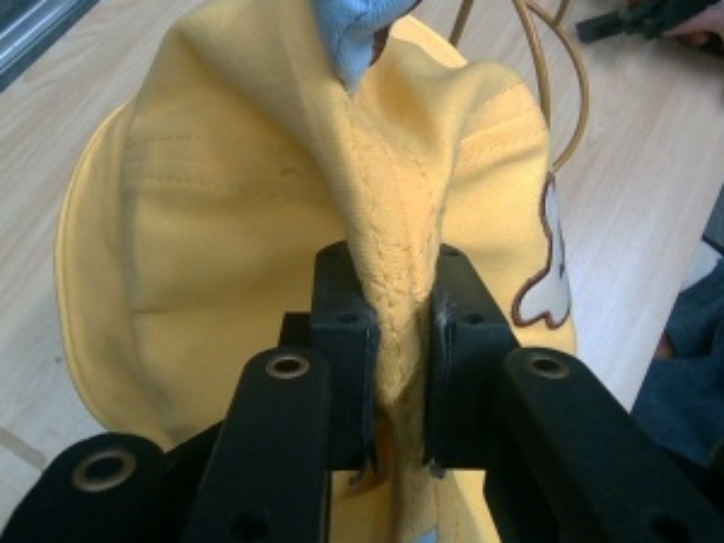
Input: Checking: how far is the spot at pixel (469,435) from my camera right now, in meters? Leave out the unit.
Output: 0.084
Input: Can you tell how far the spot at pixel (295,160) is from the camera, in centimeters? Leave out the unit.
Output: 12.8
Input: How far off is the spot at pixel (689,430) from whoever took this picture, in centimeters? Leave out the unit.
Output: 46.3
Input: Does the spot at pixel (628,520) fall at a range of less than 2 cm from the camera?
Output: No
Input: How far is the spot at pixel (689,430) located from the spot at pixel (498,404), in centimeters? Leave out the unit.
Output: 48.3
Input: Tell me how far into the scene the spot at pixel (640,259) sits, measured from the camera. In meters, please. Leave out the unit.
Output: 0.472
